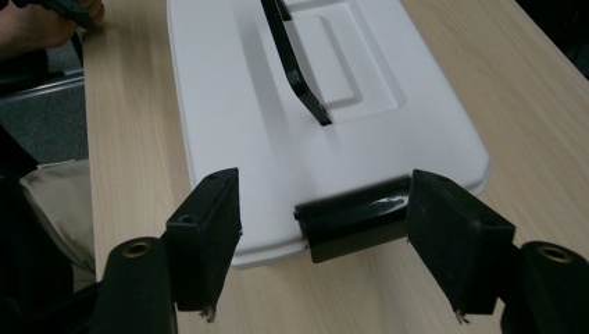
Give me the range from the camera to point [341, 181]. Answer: From where the picture was taken, point [341, 181] is about 6.8 inches away.
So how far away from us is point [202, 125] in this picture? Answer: From the lens, point [202, 125] is about 7.4 inches away.
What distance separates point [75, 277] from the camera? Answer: In this image, the depth of point [75, 277] is roughly 15.4 inches.
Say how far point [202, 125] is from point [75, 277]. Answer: The distance from point [202, 125] to point [75, 277] is 13.8 inches.
